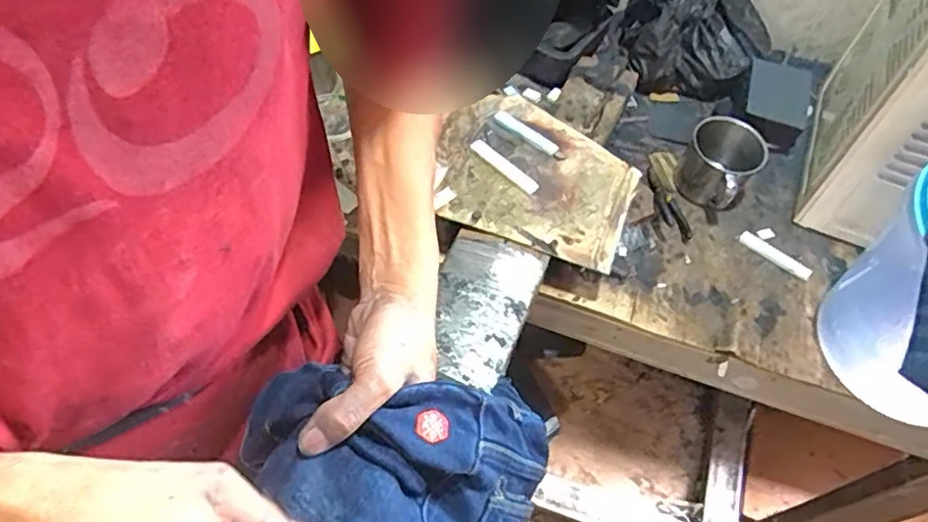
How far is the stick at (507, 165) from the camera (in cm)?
66.8
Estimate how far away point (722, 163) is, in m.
0.69
